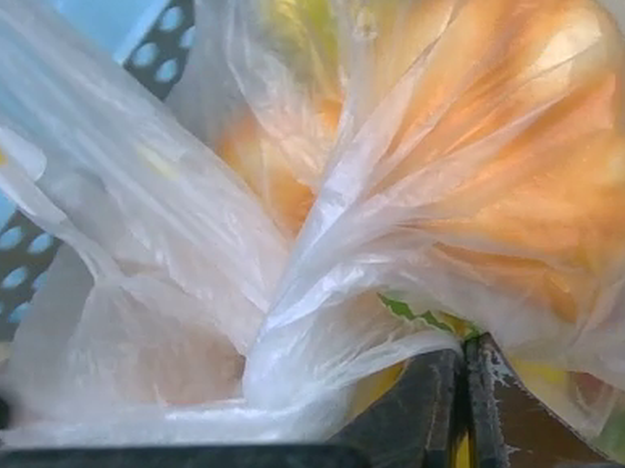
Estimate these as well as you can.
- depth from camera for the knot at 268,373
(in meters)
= 0.14
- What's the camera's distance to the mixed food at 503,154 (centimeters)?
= 15
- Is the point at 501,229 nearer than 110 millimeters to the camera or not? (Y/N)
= N
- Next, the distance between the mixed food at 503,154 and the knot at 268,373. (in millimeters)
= 69
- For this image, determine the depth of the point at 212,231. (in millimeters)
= 177
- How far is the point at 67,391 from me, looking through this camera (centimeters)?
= 19
